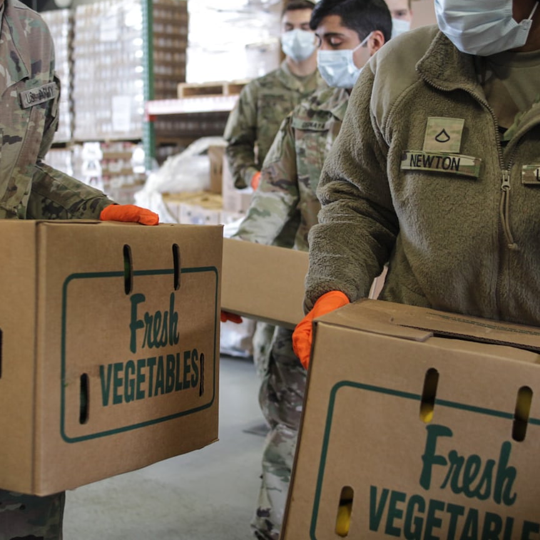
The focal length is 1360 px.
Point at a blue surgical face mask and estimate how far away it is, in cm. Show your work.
Location: (480, 19)
Edges: (434, 2), (527, 36)
Apparent size = √((527 - 434)² + (36 - 2)²) = 99 px
Real size ≈ 14.2 cm
Depth = focal length · real size / apparent size = 1360 · 14.2 / 99 = 195.1 cm
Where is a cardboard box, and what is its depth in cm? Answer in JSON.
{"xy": [54, 356], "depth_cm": 181.0}
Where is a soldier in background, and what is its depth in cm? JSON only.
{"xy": [297, 204], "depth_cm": 328.6}
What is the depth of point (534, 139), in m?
1.895
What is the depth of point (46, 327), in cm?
179.6
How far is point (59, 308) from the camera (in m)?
1.813
